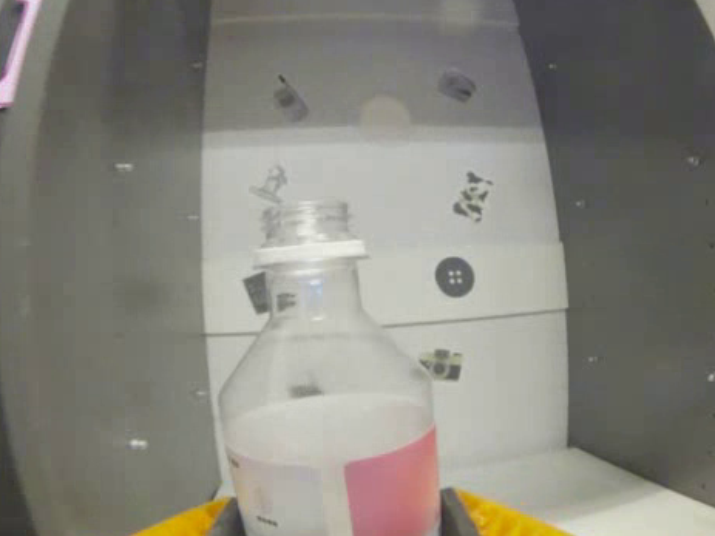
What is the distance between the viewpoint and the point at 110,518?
0.186 metres

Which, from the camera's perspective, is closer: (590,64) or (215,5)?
(590,64)

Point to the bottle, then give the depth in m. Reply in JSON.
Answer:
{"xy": [332, 462], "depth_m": 0.109}

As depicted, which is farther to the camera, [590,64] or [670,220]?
[590,64]

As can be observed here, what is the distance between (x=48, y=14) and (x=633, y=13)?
41.8 centimetres

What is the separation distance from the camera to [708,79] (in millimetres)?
253

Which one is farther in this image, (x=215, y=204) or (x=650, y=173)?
(x=215, y=204)

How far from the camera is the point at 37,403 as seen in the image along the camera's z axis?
148 millimetres

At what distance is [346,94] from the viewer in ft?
1.681

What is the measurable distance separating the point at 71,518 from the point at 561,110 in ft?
1.831

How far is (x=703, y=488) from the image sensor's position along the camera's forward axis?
269mm

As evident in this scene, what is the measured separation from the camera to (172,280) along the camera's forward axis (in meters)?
0.357

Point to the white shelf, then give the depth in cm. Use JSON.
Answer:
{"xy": [595, 501], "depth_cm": 33.4}

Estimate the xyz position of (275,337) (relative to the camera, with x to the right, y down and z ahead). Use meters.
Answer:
(-0.021, 0.021, 0.127)

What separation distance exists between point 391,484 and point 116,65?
0.875 feet

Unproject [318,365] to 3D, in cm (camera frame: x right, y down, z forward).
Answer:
(-0.9, 2.7, 11.9)

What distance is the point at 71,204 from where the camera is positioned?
189 millimetres

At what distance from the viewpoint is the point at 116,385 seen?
22.8 cm

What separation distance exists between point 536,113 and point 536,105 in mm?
12

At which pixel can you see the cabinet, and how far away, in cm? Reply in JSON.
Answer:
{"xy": [101, 277], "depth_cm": 22.2}
